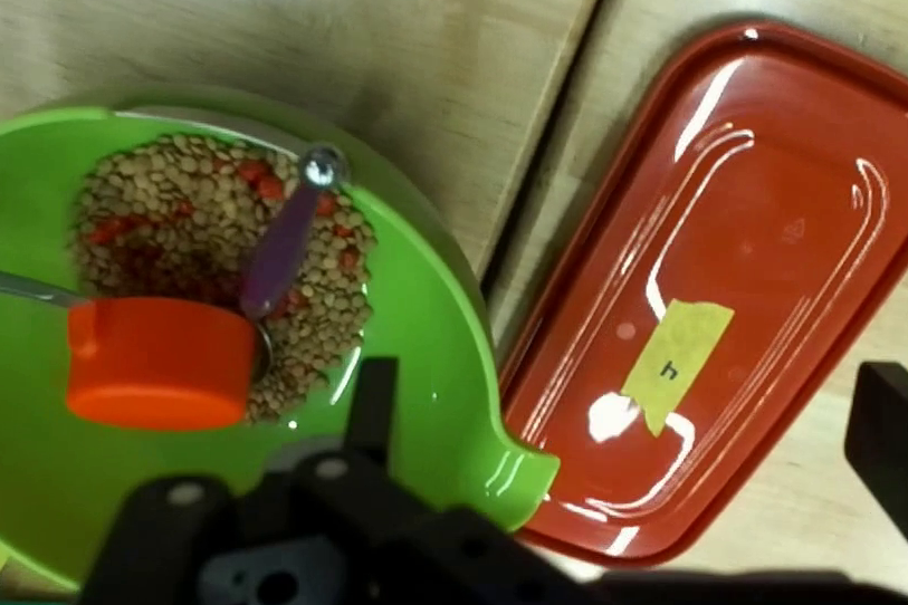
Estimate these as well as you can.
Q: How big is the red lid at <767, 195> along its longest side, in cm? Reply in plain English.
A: The true length of the red lid at <767, 195>, not its pixel size, is 20.8 centimetres.
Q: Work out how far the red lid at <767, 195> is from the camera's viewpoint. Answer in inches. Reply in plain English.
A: The camera sees the red lid at <767, 195> at a depth of 11.5 inches.
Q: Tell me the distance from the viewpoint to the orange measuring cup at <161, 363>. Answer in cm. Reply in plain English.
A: The orange measuring cup at <161, 363> lies at roughly 27.7 centimetres from the camera.
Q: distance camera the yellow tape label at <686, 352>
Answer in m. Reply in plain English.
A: Looking through the camera, the yellow tape label at <686, 352> is about 0.328 metres away.
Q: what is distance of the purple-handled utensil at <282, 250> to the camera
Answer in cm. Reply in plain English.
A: The distance from the camera to the purple-handled utensil at <282, 250> is 25.1 centimetres.
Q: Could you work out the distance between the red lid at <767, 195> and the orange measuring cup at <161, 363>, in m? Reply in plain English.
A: The real-world distance between the red lid at <767, 195> and the orange measuring cup at <161, 363> is approximately 0.219 metres.
